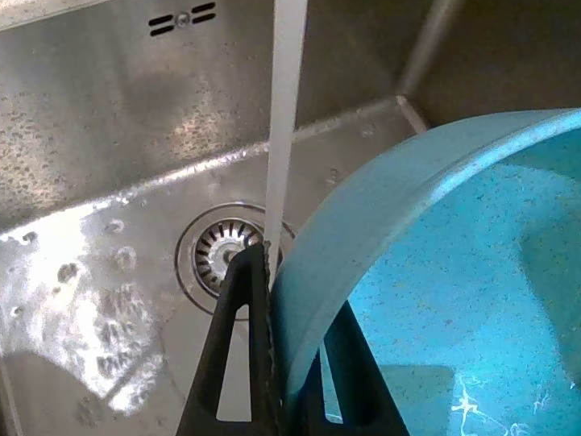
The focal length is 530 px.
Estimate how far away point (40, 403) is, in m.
0.44
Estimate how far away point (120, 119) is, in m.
0.42
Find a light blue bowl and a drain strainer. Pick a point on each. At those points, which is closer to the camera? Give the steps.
Light blue bowl: at (523, 245), depth ≈ 14.4 cm
Drain strainer: at (222, 233), depth ≈ 49.6 cm
Compare the depths: 14.4 < 49.6
Answer: light blue bowl
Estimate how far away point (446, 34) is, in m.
0.46
